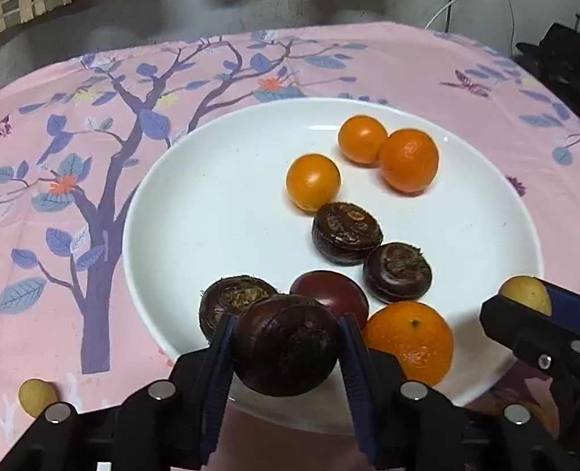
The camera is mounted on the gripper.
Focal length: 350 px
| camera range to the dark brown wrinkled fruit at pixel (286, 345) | 0.102 metres |
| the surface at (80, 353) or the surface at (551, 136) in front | The surface at (80, 353) |
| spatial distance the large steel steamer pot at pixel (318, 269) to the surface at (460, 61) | Not in this picture |
